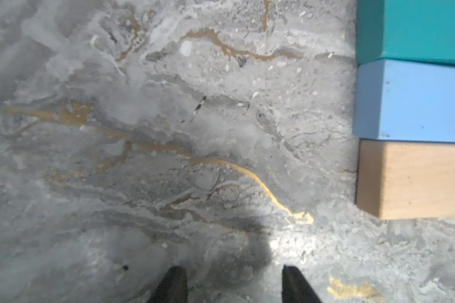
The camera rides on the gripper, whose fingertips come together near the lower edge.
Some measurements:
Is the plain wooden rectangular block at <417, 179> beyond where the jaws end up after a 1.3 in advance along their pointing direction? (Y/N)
N
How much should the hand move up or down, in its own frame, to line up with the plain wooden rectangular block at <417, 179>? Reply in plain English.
The TCP, moving up or down in the gripper's frame to center on the plain wooden rectangular block at <417, 179>, needs to go 28 mm up.
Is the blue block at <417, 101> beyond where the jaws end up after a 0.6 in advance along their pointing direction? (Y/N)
Y
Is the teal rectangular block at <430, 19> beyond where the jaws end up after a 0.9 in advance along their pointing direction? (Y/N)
Y
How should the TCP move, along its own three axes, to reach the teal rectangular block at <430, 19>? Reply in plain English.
Measured from the fingertips in the end effector's frame, the teal rectangular block at <430, 19> lies 75 mm right, 82 mm up and 43 mm forward.
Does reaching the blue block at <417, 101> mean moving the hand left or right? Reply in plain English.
Horizontally, the blue block at <417, 101> is offset from the gripper to the right.
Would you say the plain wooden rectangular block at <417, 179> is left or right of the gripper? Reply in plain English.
Aligning the TCP with the plain wooden rectangular block at <417, 179> requires a shift to the right.
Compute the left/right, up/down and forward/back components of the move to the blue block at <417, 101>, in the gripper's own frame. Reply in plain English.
The TCP reaches the blue block at <417, 101> after a tool-frame translation of 71 mm right, 56 mm up and 31 mm forward.
